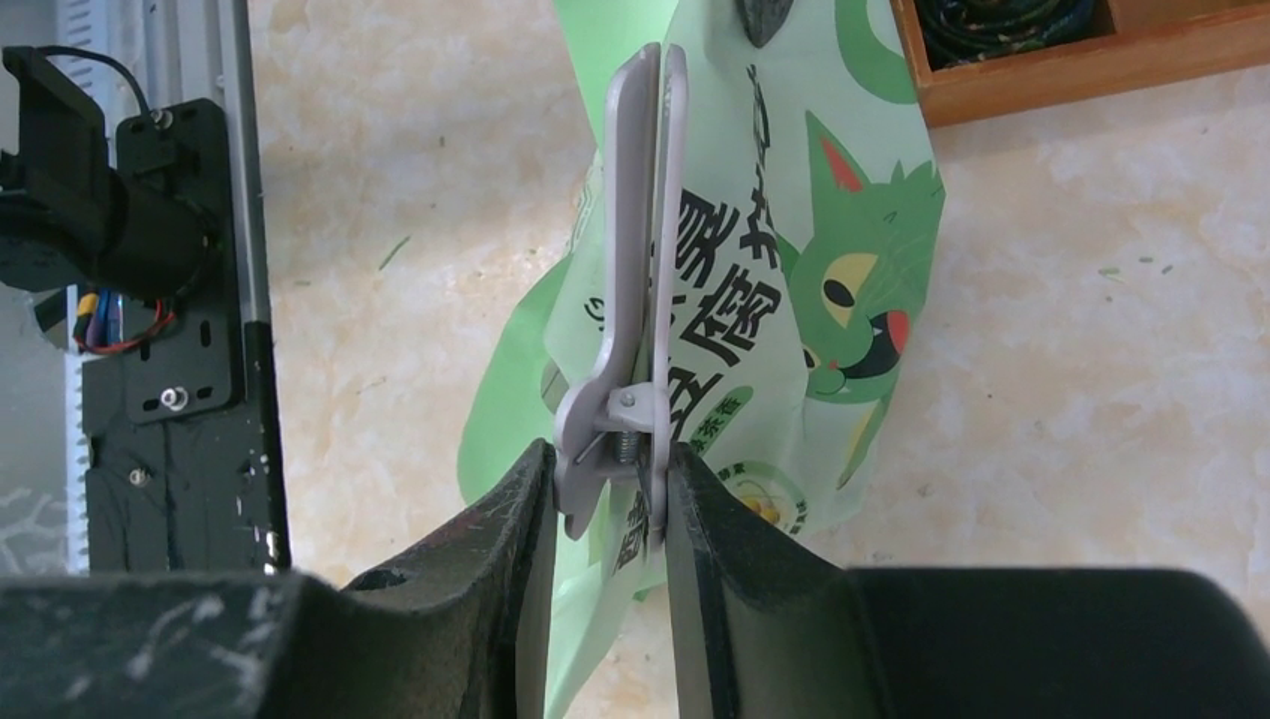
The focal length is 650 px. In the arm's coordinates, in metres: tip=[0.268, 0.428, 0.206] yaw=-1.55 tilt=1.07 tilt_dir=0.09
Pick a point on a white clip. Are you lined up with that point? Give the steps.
White clip: at (614, 411)
Going straight down, the gripper lands at: (618, 453)
Offset right in the image ≈ 0.001 m
Offset up in the image ≈ 0.007 m
Image right, in the arm's axes = (cos(yaw), sin(yaw)) = (cos(-1.55), sin(-1.55)) = (0.021, -1.000)
Image up, in the arm's axes = (-sin(yaw), cos(yaw)) = (1.000, 0.021)
Move = offset right · image right + offset up · image up = 0.001 · (0.021, -1.000) + 0.007 · (1.000, 0.021) = (0.007, -0.001) m
Target = tip + move = (0.268, 0.428) + (0.007, -0.001) = (0.275, 0.427) m
Distance to move = √(0.007² + (-0.001)²) = 0.007 m
Lined up (within 0.02 m)? 0.007 < 0.02, so yes
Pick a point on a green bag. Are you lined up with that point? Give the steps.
Green bag: at (813, 187)
Going straight down, the gripper lands at: (618, 453)
Offset right in the image ≈ 0.056 m
Offset up in the image ≈ 0.088 m
Image right, in the arm's axes = (cos(yaw), sin(yaw)) = (cos(-1.55), sin(-1.55)) = (0.021, -1.000)
Image up, in the arm's axes = (-sin(yaw), cos(yaw)) = (1.000, 0.021)
Move = offset right · image right + offset up · image up = 0.056 · (0.021, -1.000) + 0.088 · (1.000, 0.021) = (0.089, -0.054) m
Target = tip + move = (0.268, 0.428) + (0.089, -0.054) = (0.357, 0.374) m
Distance to move = √(0.089² + (-0.054)²) = 0.104 m
Lined up (within 0.02 m)? 0.104 ≥ 0.02, so no
